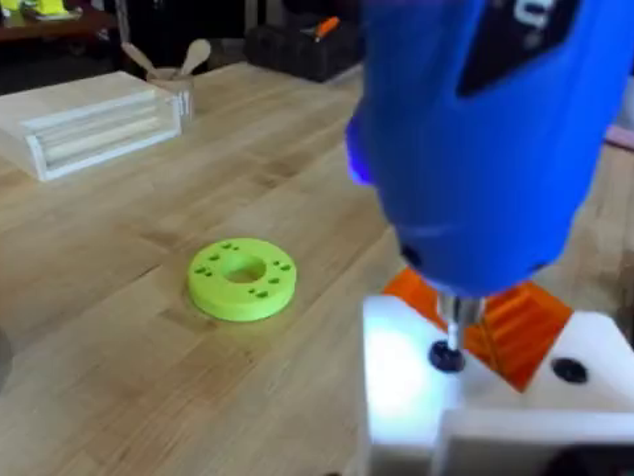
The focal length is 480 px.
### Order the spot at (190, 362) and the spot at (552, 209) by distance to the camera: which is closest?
the spot at (552, 209)

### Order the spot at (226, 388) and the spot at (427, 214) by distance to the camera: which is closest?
the spot at (427, 214)

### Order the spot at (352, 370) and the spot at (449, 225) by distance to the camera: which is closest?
the spot at (449, 225)

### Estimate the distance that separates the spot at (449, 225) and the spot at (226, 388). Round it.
approx. 29 centimetres

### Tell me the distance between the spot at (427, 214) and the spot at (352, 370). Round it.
approx. 30 centimetres

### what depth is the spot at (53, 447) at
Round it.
approx. 30 centimetres

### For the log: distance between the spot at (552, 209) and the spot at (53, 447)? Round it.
approx. 32 centimetres

